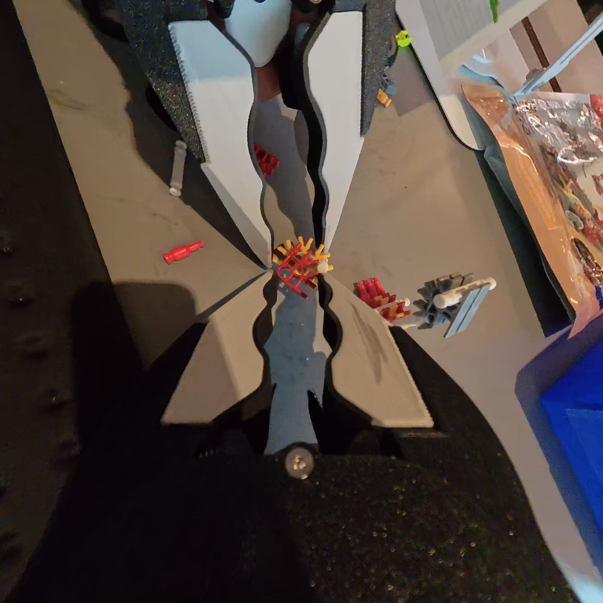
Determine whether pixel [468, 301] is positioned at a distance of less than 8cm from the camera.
No
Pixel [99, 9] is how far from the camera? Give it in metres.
0.147m
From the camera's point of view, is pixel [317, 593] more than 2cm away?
Yes
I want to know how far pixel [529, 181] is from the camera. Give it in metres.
0.225m
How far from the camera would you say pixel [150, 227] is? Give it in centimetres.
14.1cm
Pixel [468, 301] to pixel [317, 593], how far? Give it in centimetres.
10.8cm
